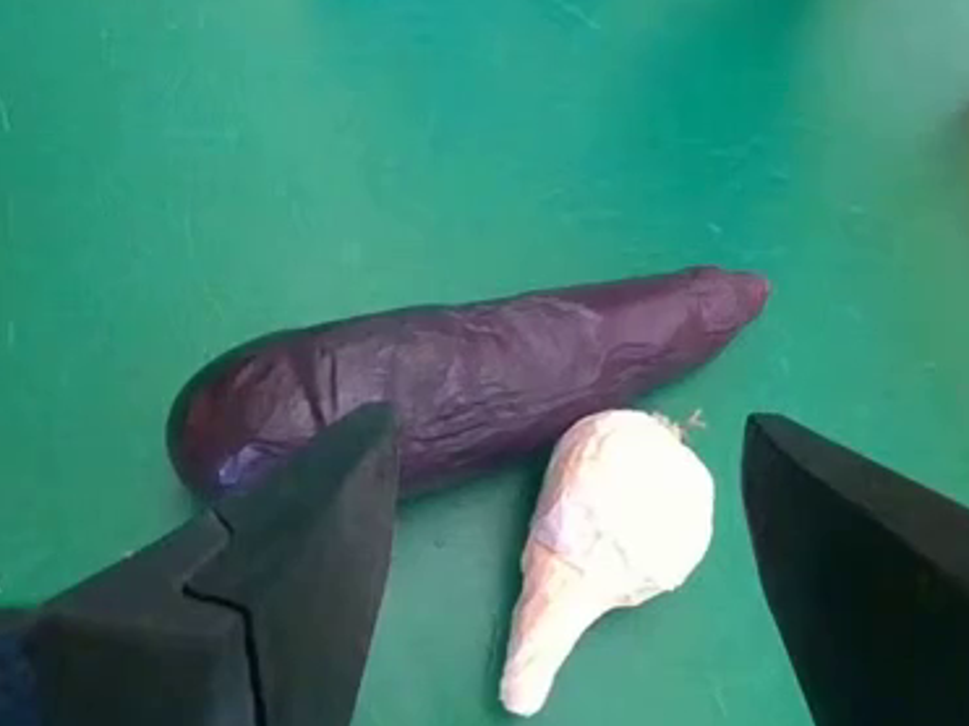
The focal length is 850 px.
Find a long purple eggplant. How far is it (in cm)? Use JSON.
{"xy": [492, 369], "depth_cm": 18.6}
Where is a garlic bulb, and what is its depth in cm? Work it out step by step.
Position in the image: (620, 523)
Opposite edges: (525, 548), (671, 588)
Span in pixels = sqrt((671 - 525)^2 + (588 - 548)^2) = 151 px
Actual span: about 3.3 cm
Depth = focal length * actual span / span in pixels = 850 * 3.3 / 151 = 18.6 cm
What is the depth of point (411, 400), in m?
0.18
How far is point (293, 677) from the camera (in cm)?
6.6
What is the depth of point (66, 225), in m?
0.22
